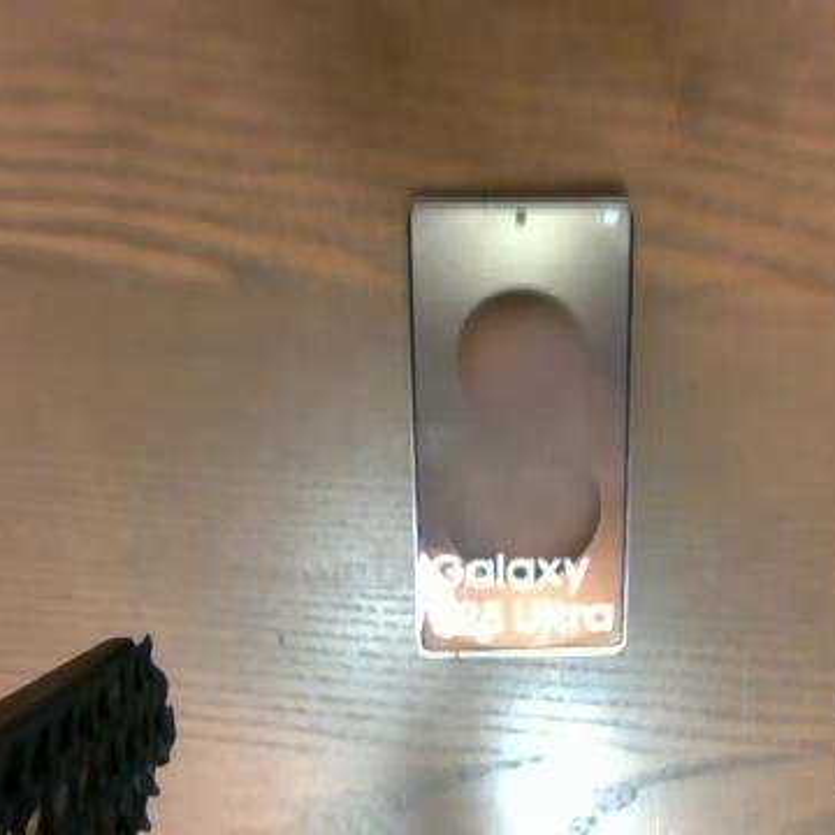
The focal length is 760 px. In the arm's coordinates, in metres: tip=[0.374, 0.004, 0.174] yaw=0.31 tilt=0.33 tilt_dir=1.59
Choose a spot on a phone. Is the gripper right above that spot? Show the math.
Phone: pixel (520, 263)
Spot straight below the gripper: (474, 440)
Error right in the picture: about 0.017 m
Error up in the picture: about 0.064 m
Picture right, in the arm's axes = (cos(yaw), sin(yaw)) = (cos(0.31), sin(0.31)) = (0.952, 0.305)
Picture up, in the arm's axes = (-sin(yaw), cos(yaw)) = (-0.305, 0.952)
Move = error right * picture right + error up * picture up = 0.017 * (0.952, 0.305) + 0.064 * (-0.305, 0.952) = (-0.003, 0.066) m
New position = tip + move = (0.374, 0.004) + (-0.003, 0.066) = (0.371, 0.070) m
Length of the move = sqrt((-0.003)^2 + 0.066^2) = 0.066 m
Lined up (within 0.02 m)? 0.066 >= 0.02, so no
